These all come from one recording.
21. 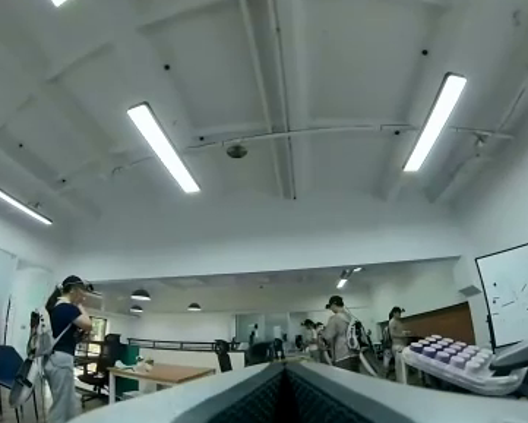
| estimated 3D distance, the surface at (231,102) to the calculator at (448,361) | 2.93m |
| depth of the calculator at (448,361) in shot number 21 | 0.17m |
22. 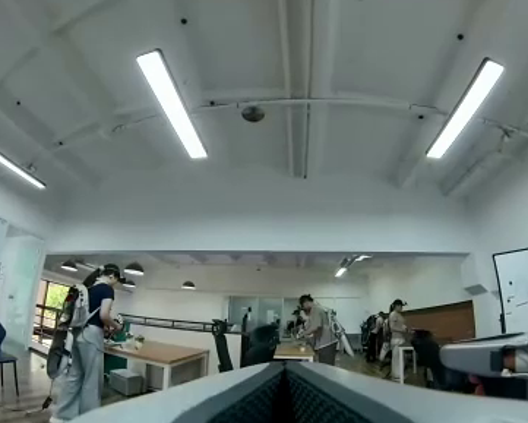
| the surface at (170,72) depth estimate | 1.63m |
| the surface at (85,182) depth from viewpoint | 4.11m |
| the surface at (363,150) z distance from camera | 3.13m |
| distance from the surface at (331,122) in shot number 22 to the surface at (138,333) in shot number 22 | 4.00m |
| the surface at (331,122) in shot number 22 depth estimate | 2.80m |
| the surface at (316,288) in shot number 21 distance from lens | 5.38m |
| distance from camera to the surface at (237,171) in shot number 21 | 3.63m |
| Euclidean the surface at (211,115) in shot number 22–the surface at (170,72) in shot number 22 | 1.36m |
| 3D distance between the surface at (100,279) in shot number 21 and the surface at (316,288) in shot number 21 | 5.04m |
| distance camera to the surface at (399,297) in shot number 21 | 4.98m |
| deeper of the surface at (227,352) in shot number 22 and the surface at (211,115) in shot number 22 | the surface at (211,115) in shot number 22 |
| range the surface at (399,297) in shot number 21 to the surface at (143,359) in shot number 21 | 5.95m |
